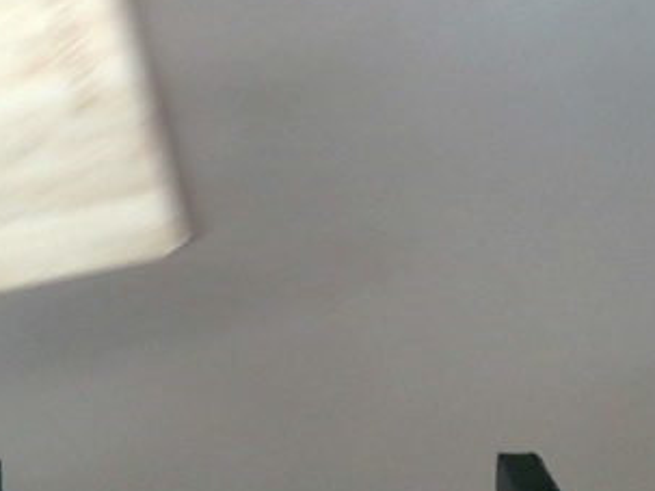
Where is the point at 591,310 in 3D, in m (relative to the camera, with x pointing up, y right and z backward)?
(-0.035, 0.144, -0.466)

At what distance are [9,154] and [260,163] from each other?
0.450 feet

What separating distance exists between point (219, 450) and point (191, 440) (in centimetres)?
1.8

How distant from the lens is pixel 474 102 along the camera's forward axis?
43.8 cm

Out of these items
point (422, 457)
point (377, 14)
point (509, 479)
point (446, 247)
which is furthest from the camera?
point (422, 457)

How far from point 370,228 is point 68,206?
16.6 centimetres

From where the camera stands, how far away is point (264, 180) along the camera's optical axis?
45.6cm

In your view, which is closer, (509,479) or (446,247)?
(509,479)

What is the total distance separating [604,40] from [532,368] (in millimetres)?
183

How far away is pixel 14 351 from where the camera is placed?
0.490m

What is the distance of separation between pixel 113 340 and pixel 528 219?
0.244 m

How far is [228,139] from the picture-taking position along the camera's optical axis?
451mm

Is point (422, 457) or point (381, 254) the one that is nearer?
point (381, 254)

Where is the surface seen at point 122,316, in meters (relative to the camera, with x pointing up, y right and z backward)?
(-0.040, -0.118, -0.482)

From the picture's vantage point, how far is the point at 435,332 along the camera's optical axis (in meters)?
0.474

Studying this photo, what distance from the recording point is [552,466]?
0.492m

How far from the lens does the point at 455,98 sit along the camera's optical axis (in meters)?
0.438

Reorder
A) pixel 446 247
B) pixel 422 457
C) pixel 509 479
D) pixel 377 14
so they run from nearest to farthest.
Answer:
1. pixel 509 479
2. pixel 377 14
3. pixel 446 247
4. pixel 422 457

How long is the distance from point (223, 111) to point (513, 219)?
167 millimetres

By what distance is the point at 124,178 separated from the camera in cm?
44.8

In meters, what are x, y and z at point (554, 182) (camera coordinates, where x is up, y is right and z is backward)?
(0.034, 0.121, -0.447)

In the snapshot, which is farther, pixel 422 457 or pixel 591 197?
pixel 422 457

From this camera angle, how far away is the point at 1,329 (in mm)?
487
